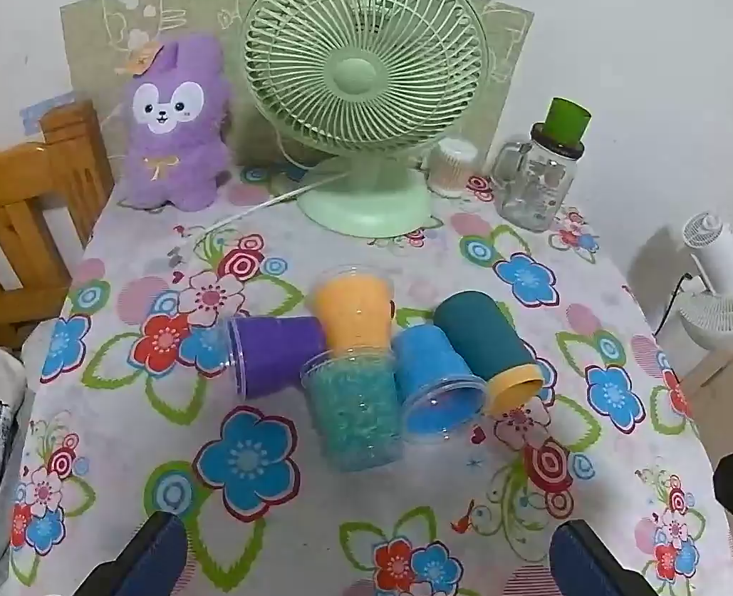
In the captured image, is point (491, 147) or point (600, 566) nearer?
point (600, 566)

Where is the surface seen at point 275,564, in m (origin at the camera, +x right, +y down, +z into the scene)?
(-0.067, 0.189, 0.267)

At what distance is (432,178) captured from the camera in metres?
0.607

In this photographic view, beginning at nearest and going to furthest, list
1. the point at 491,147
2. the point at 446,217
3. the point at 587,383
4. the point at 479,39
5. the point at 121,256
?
1. the point at 479,39
2. the point at 587,383
3. the point at 121,256
4. the point at 446,217
5. the point at 491,147

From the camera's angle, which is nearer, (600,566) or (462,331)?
(600,566)

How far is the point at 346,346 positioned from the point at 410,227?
0.784ft

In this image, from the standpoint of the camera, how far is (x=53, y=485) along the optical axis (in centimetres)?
27.4

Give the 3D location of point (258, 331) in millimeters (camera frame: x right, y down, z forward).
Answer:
(-82, 24, 327)

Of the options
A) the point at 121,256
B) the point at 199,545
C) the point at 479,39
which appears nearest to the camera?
the point at 199,545

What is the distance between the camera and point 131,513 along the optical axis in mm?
274

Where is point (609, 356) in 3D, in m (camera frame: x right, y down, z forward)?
(0.281, 0.056, 0.450)

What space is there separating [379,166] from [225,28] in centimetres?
27.1

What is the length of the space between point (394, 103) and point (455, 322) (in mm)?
204

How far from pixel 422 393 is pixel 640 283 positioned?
2.941 feet

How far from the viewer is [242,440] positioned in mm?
331

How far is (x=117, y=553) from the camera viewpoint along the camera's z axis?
9.85 inches

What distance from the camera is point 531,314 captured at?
0.473 meters

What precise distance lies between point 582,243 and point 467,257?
21.4 cm

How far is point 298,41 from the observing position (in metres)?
0.322

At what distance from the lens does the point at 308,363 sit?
0.322m

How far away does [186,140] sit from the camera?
1.526ft

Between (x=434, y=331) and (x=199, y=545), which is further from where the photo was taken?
(x=434, y=331)

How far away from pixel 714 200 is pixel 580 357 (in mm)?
685
